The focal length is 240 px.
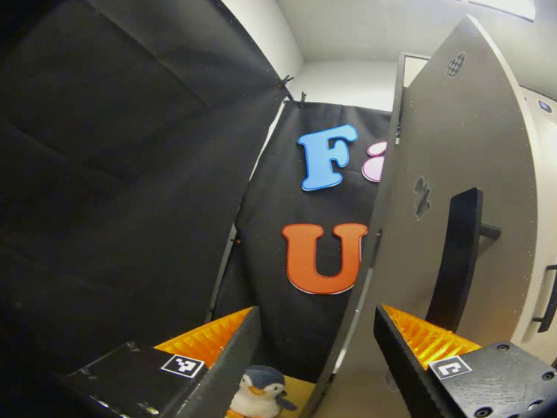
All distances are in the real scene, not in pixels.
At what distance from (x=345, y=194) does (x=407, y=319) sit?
77.8 centimetres

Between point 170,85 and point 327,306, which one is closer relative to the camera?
point 170,85

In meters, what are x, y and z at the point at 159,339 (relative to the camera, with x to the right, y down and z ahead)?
(-0.439, 0.503, 0.640)

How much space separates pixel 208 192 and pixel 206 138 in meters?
0.201

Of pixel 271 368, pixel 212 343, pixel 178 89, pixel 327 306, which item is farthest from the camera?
pixel 327 306

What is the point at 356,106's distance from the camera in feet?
3.183

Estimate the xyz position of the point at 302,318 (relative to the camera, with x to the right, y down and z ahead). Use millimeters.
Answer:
(66, 427, 743)

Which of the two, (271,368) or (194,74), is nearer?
(271,368)

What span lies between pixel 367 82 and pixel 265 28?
90.6 centimetres

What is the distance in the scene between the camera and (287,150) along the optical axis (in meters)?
0.985

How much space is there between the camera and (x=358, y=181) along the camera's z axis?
854mm

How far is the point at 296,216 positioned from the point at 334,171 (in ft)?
0.802

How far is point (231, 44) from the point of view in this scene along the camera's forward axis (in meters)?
0.632

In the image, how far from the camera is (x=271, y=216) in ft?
2.929

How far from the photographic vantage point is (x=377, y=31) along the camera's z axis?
1201 millimetres

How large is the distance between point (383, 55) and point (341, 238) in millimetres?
1779

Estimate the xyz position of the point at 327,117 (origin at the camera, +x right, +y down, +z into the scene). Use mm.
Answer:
(210, -471, 1001)

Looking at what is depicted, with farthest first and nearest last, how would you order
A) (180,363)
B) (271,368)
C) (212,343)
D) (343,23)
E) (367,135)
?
(343,23)
(367,135)
(271,368)
(212,343)
(180,363)

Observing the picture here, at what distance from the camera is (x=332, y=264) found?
79.0cm

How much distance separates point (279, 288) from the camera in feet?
2.632

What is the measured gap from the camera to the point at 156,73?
472mm

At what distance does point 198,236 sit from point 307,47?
76.81 inches

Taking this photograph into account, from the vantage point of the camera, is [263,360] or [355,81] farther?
[355,81]
